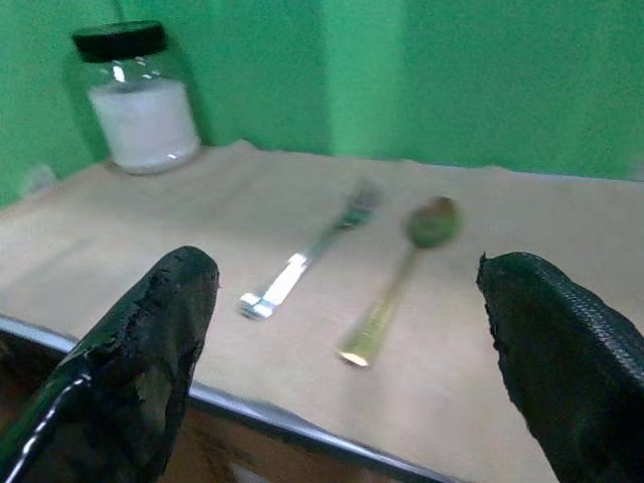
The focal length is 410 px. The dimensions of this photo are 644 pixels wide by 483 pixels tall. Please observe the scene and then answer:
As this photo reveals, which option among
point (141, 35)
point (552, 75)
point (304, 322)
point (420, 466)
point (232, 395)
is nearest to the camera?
point (420, 466)

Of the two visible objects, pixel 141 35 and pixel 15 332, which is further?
pixel 141 35

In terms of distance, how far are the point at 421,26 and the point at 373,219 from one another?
191mm

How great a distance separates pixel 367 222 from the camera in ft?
1.202

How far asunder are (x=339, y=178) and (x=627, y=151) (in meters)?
0.273

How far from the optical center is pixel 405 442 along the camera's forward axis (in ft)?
0.673

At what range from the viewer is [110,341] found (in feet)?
0.202

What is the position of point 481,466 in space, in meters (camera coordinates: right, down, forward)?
(0.076, 0.110, 0.192)

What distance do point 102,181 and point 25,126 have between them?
0.094 meters

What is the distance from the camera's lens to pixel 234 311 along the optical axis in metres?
0.291

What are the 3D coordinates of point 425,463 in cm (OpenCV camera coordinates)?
(5.0, 11.1, 19.6)

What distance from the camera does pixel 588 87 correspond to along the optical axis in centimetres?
35.7

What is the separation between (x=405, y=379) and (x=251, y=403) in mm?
90

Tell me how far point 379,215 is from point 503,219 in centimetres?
10.7

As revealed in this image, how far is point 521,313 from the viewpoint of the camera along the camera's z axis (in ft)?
0.265

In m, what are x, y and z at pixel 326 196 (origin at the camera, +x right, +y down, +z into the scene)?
(0.004, -0.040, 0.415)

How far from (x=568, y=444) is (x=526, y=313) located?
0.075ft

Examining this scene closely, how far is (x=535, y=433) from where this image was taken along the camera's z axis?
78 mm

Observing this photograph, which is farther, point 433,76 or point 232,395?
point 433,76

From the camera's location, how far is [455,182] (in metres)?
0.411

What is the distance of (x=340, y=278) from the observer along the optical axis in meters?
0.310

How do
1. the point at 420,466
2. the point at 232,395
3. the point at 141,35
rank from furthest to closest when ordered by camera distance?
the point at 141,35 > the point at 232,395 > the point at 420,466

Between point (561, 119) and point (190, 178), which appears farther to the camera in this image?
point (190, 178)
